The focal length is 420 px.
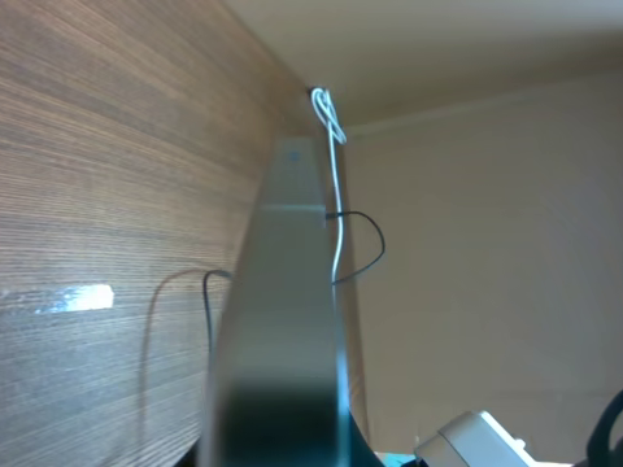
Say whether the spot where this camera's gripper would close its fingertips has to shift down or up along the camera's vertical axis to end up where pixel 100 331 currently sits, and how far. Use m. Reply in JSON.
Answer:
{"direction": "down", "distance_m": 0.042}

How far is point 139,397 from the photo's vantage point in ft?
1.13

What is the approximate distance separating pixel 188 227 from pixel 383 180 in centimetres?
68.1

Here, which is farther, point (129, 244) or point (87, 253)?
point (129, 244)

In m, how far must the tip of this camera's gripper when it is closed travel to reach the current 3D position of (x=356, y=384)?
0.91

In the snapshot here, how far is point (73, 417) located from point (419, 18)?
688 mm

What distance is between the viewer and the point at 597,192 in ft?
2.89

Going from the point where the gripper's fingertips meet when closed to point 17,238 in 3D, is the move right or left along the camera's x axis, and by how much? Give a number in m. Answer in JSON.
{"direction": "left", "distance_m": 0.186}

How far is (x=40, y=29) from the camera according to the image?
11.63 inches

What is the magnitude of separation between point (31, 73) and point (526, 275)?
3.033 ft

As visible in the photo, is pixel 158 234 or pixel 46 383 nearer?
pixel 46 383

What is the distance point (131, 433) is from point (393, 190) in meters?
0.82

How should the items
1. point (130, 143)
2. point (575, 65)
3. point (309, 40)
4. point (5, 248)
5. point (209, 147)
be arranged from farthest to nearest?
point (575, 65) > point (309, 40) > point (209, 147) > point (130, 143) > point (5, 248)

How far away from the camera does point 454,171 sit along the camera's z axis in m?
0.98

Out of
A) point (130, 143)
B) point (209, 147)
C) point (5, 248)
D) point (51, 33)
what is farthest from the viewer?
point (209, 147)

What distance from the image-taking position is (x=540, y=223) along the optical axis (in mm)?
910

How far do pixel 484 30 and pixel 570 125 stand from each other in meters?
0.34

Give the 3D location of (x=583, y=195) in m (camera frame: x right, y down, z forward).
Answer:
(0.554, -0.078, 0.888)

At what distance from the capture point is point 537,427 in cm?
88.0

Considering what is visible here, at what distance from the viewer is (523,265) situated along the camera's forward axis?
2.999ft

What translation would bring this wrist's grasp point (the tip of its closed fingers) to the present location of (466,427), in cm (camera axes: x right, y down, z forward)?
(5.4, 2.6, 3.6)

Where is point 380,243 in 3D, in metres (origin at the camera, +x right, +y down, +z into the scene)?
(0.164, 0.023, 1.023)

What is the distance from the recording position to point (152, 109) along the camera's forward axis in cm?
40.3

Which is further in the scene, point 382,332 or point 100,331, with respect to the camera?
point 382,332

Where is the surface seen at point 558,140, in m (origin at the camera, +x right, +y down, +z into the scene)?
(0.518, -0.195, 0.912)

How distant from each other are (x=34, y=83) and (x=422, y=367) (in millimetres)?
912

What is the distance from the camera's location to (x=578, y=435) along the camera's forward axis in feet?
2.81
